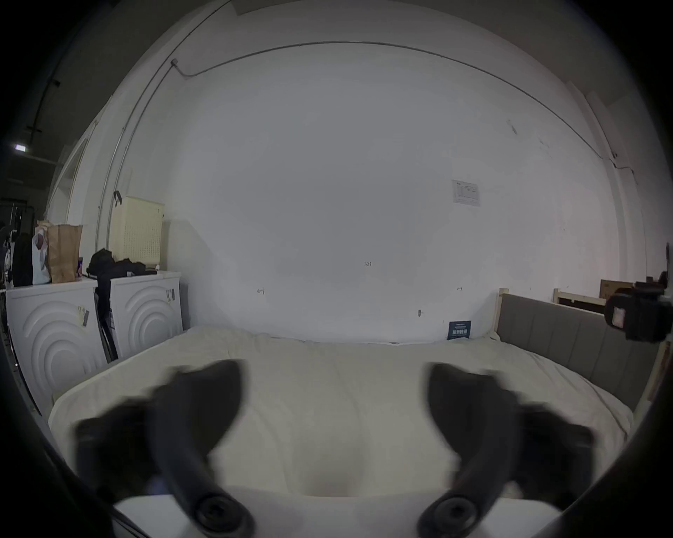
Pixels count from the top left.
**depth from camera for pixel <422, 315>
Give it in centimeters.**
About 112.6cm.

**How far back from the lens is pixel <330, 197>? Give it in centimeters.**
About 113.3cm.

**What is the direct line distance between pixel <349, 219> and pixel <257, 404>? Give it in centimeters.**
About 100.6cm apart.

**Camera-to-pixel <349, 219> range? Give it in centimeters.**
Close to 113.2cm.

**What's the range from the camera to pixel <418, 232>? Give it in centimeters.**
Its depth is about 111.5cm.

